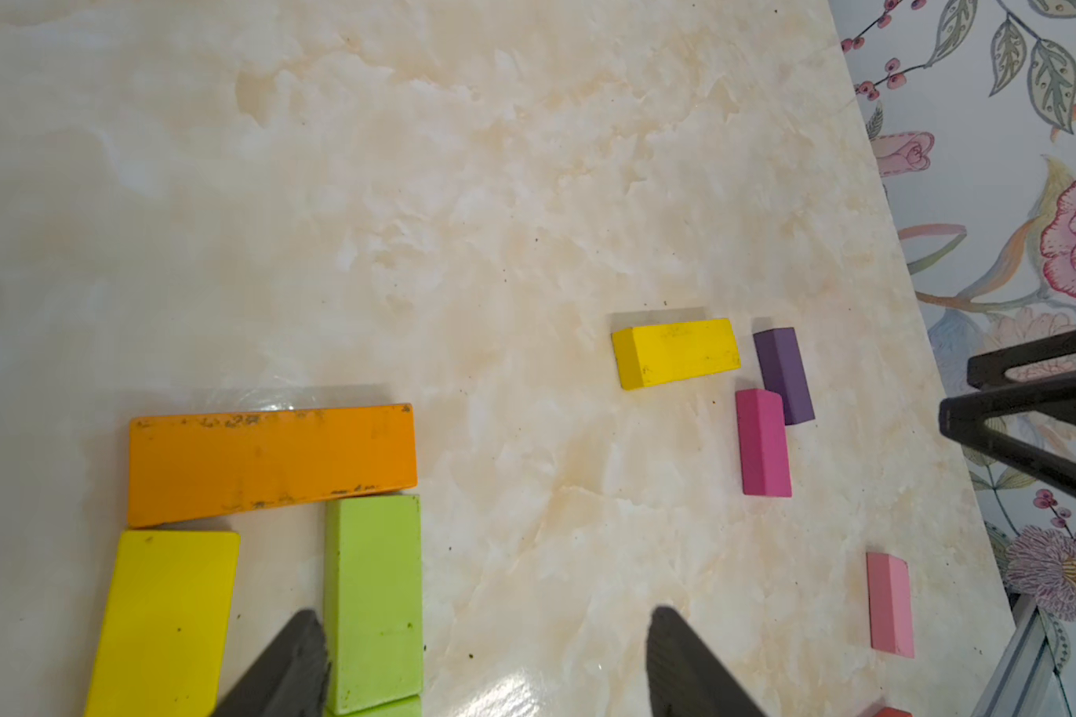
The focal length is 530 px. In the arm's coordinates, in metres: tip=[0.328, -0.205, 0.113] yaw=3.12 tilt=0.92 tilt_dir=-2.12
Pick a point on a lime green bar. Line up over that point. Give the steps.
Lime green bar: at (373, 552)
Where the gripper would land: (333, 584)
Offset right in the picture ≈ 0.013 m
Offset up in the picture ≈ 0.008 m
Picture right, in the arm's axes = (cos(yaw), sin(yaw)) = (cos(3.12), sin(3.12)) = (-1.000, 0.022)
Picture up, in the arm's axes = (-sin(yaw), cos(yaw)) = (-0.022, -1.000)
Move = offset right × picture right + offset up × picture up = 0.013 × (-1.000, 0.022) + 0.008 × (-0.022, -1.000) = (-0.013, -0.008) m
Target = tip + move = (0.328, -0.205) + (-0.013, -0.008) = (0.315, -0.213) m
Length of the move = √((-0.013)² + (-0.008)²) = 0.015 m
Lined up already (within 0.02 m)? 0.015 < 0.02, so yes
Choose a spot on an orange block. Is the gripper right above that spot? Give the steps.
Orange block: at (222, 463)
Where the gripper would land: (333, 584)
Offset right in the picture ≈ -0.036 m
Offset up in the picture ≈ 0.033 m
Picture right, in the arm's axes = (cos(yaw), sin(yaw)) = (cos(3.12), sin(3.12)) = (-1.000, 0.022)
Picture up, in the arm's axes = (-sin(yaw), cos(yaw)) = (-0.022, -1.000)
Move = offset right × picture right + offset up × picture up = -0.036 × (-1.000, 0.022) + 0.033 × (-0.022, -1.000) = (0.035, -0.034) m
Target = tip + move = (0.328, -0.205) + (0.035, -0.034) = (0.363, -0.239) m
Length of the move = √(0.035² + (-0.034)²) = 0.049 m
Lined up (within 0.02 m)? 0.049 ≥ 0.02, so no
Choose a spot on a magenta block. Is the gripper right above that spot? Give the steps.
Magenta block: at (760, 407)
Where the gripper would land: (333, 584)
Offset right in the picture ≈ 0.255 m
Offset up in the picture ≈ 0.077 m
Picture right, in the arm's axes = (cos(yaw), sin(yaw)) = (cos(3.12), sin(3.12)) = (-1.000, 0.022)
Picture up, in the arm's axes = (-sin(yaw), cos(yaw)) = (-0.022, -1.000)
Move = offset right × picture right + offset up × picture up = 0.255 × (-1.000, 0.022) + 0.077 × (-0.022, -1.000) = (-0.257, -0.071) m
Target = tip + move = (0.328, -0.205) + (-0.257, -0.071) = (0.071, -0.276) m
Length of the move = √((-0.257)² + (-0.071)²) = 0.267 m
Lined up (within 0.02 m)? 0.267 ≥ 0.02, so no
